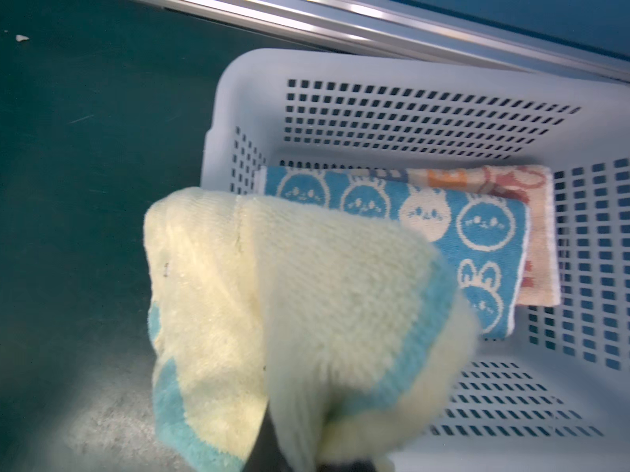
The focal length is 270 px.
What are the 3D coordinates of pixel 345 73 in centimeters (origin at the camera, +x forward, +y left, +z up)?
(19.6, -2.2, 11.5)

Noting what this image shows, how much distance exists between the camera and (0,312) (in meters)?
0.237

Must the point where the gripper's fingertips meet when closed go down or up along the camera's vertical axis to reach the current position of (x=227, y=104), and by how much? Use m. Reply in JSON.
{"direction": "up", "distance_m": 0.131}

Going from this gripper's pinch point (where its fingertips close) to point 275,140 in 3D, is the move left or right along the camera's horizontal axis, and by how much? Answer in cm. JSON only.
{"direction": "left", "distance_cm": 3.1}

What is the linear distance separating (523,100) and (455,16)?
102 mm

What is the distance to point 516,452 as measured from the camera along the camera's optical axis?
0.650 ft

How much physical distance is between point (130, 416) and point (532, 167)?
45.2cm

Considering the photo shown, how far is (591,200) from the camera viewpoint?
253 mm

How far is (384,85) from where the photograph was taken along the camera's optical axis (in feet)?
0.674

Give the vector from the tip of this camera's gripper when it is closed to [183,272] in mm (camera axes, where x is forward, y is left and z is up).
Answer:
(9, 45, 30)

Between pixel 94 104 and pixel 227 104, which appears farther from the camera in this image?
pixel 94 104

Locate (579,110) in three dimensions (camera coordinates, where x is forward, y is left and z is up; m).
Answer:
(0.233, -0.217, 0.098)

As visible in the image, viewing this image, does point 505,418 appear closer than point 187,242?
No

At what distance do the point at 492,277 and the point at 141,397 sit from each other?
351mm

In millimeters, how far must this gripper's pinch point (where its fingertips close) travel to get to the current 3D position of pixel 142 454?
270

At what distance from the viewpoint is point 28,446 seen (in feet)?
0.782

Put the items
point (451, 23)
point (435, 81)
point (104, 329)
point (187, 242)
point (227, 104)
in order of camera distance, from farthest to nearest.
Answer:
point (104, 329) → point (451, 23) → point (435, 81) → point (227, 104) → point (187, 242)

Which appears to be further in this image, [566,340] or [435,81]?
[566,340]

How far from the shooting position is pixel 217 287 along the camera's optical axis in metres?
0.100

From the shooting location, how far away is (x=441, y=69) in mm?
203

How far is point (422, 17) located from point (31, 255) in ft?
1.394

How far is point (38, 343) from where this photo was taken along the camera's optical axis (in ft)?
0.792

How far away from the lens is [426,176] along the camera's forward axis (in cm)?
27.4

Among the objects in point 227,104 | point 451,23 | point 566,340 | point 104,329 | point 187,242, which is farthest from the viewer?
point 566,340

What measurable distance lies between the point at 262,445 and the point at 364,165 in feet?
0.872

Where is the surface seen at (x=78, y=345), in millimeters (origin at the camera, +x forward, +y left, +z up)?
(247, 234, -101)

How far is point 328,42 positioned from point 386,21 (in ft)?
0.194
